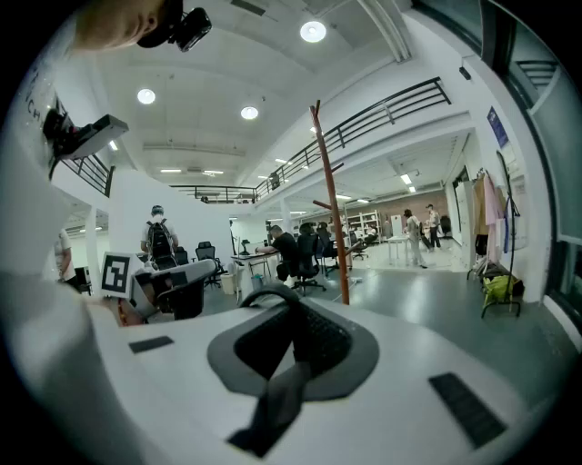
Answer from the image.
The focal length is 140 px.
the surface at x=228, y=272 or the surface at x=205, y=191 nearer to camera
surface at x=228, y=272
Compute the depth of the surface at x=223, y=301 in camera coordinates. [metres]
2.27
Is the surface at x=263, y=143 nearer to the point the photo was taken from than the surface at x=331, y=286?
nope
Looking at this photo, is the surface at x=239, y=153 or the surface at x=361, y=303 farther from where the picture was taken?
surface at x=239, y=153
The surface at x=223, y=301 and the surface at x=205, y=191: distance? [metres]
5.26
